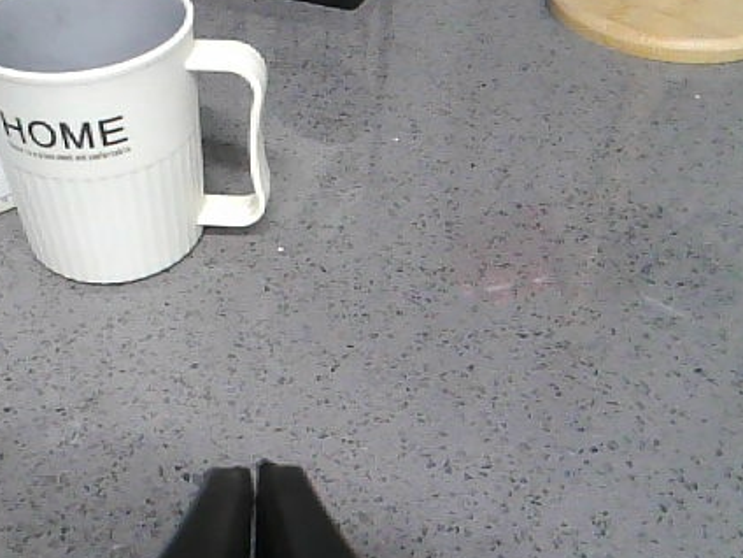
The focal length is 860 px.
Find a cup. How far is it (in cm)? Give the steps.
Pixel: (102, 193)
Edge pixels: (3, 157), (265, 67)
Span in pixels = √((265 − 3)² + (157 − 67)²) = 277 px
True span ≈ 10.2 cm
Distance = focal length × true span / span in pixels = 860 × 10.2 / 277 = 31.7 cm
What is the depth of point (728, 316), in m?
0.327
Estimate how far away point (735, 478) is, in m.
0.279
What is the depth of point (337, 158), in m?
0.408
